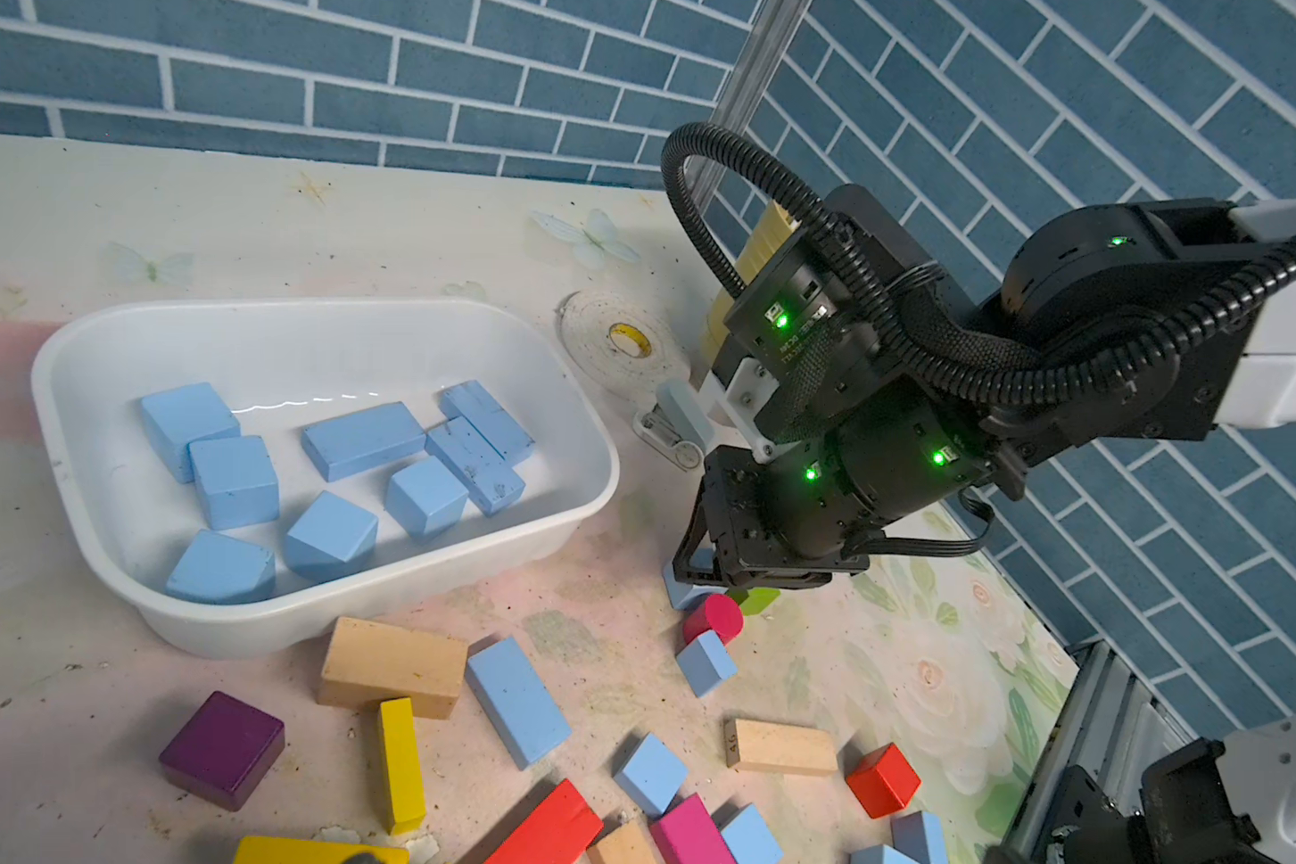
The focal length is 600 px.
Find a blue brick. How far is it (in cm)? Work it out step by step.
Position in the image: (529, 721)
Opposite edges: (484, 650), (547, 753)
Apparent size = √((547 − 484)² + (753 − 650)²) = 121 px
True size ≈ 6.0 cm
Distance = focal length × true size / apparent size = 600 × 6.0 / 121 = 29.8 cm
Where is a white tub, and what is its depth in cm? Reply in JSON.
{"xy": [302, 361], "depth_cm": 33.3}
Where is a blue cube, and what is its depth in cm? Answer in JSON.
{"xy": [184, 414], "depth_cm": 28.9}
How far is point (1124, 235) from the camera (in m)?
0.21
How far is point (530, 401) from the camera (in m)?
0.41
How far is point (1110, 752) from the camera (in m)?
0.56
